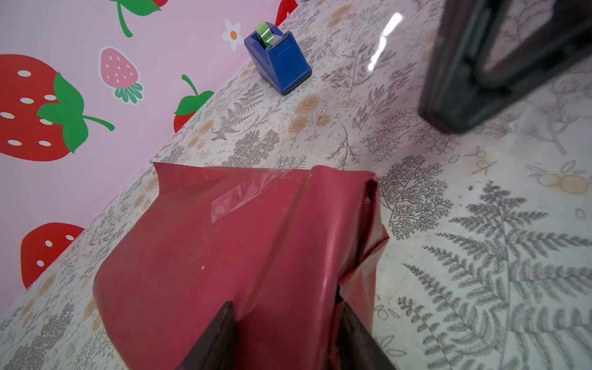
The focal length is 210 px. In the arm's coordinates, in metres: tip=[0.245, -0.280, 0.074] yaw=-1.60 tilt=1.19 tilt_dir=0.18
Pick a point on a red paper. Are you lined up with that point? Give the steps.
Red paper: at (256, 238)
Spot straight below the gripper: (285, 313)
Error right in the image ≈ -0.015 m
Error up in the image ≈ 0.036 m
Image right, in the arm's axes = (cos(yaw), sin(yaw)) = (cos(-1.60), sin(-1.60)) = (-0.029, -1.000)
Image up, in the arm's axes = (-sin(yaw), cos(yaw)) = (1.000, -0.029)
Move = error right · image right + error up · image up = -0.015 · (-0.029, -1.000) + 0.036 · (1.000, -0.029) = (0.036, 0.014) m
Goal = tip + move = (0.245, -0.280) + (0.036, 0.014) = (0.281, -0.266) m
Length of the move = √(0.036² + 0.014²) = 0.039 m
Lined up (within 0.02 m)? 0.039 ≥ 0.02, so no
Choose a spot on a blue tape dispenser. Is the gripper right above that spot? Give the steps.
Blue tape dispenser: at (272, 47)
Spot straight below the gripper: (285, 313)
Error right in the image ≈ -0.022 m
Error up in the image ≈ 0.338 m
Image right, in the arm's axes = (cos(yaw), sin(yaw)) = (cos(-1.60), sin(-1.60)) = (-0.029, -1.000)
Image up, in the arm's axes = (-sin(yaw), cos(yaw)) = (1.000, -0.029)
Move = error right · image right + error up · image up = -0.022 · (-0.029, -1.000) + 0.338 · (1.000, -0.029) = (0.339, 0.012) m
Goal = tip + move = (0.245, -0.280) + (0.339, 0.012) = (0.584, -0.268) m
Length of the move = √(0.339² + 0.012²) = 0.339 m
Lined up (within 0.02 m)? 0.339 ≥ 0.02, so no
